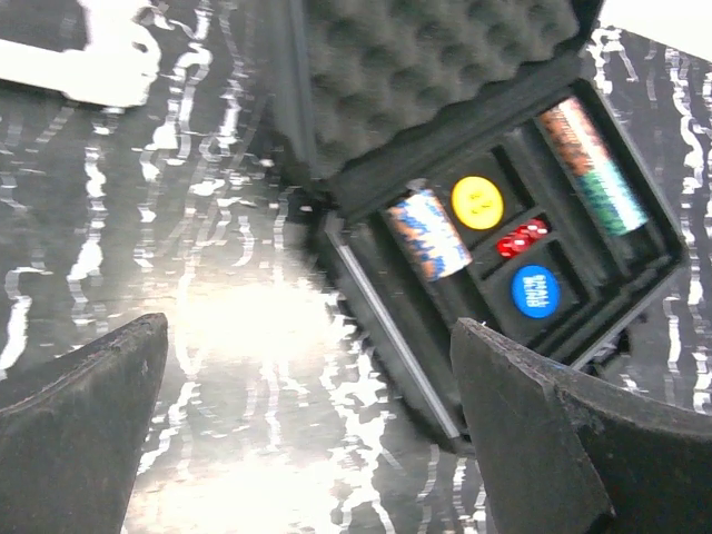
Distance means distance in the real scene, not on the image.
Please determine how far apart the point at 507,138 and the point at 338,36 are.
About 9.5 inches, straight-line.
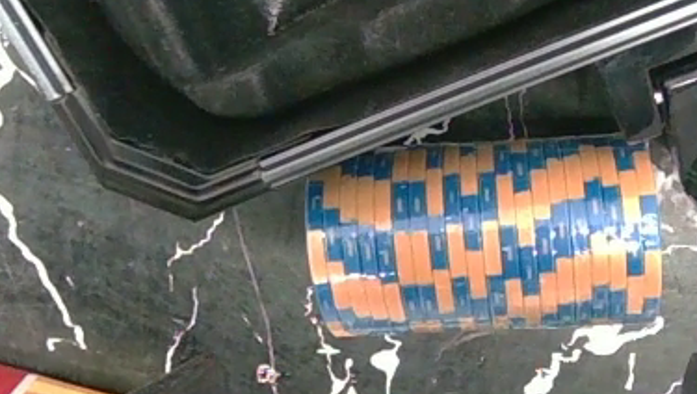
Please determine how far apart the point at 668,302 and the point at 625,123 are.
About 3.1 inches, straight-line.
